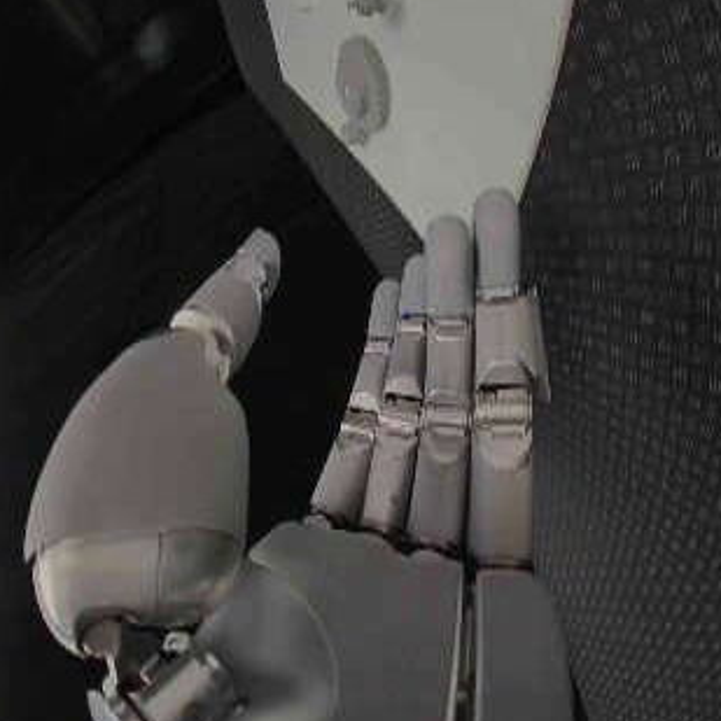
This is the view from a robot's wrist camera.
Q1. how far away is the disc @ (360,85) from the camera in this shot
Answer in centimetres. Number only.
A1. 18.9

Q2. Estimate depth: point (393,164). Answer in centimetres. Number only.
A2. 23.5

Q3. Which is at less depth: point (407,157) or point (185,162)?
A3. point (407,157)

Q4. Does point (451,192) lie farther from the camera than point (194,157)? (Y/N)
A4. N

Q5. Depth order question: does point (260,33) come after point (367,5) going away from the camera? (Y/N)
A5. Y

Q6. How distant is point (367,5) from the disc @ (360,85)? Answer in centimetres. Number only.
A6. 6.6

